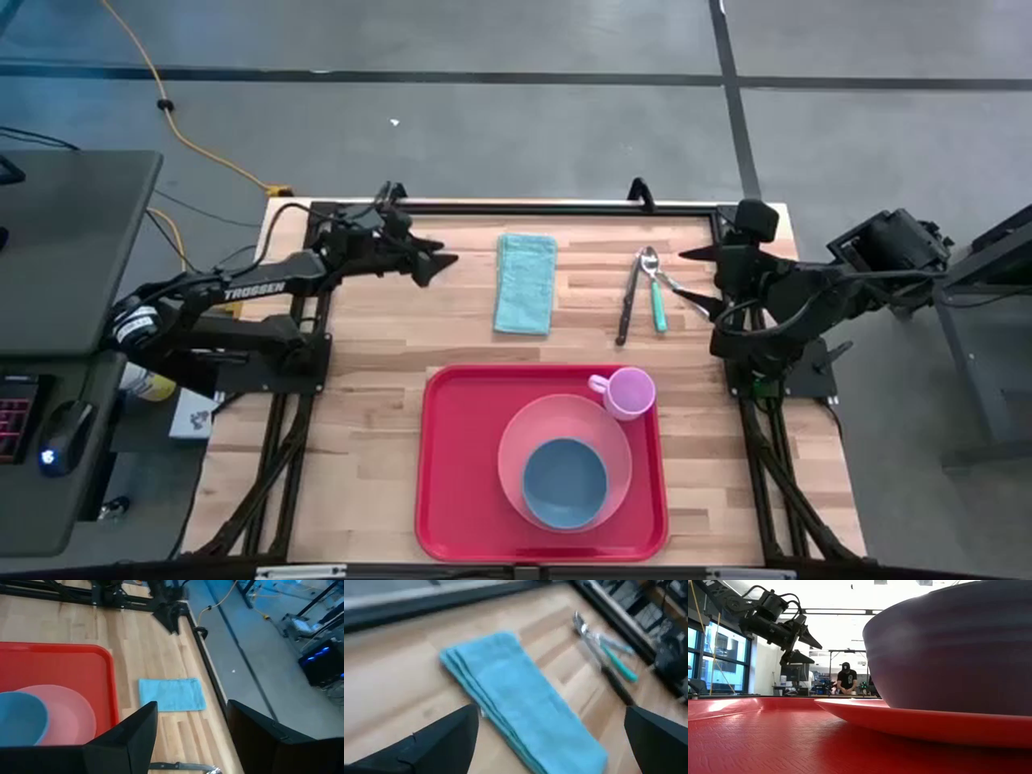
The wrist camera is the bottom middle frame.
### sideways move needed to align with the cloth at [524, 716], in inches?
About 0.9 in to the left, I think.

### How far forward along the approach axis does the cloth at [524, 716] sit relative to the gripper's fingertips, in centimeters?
16.8 cm.

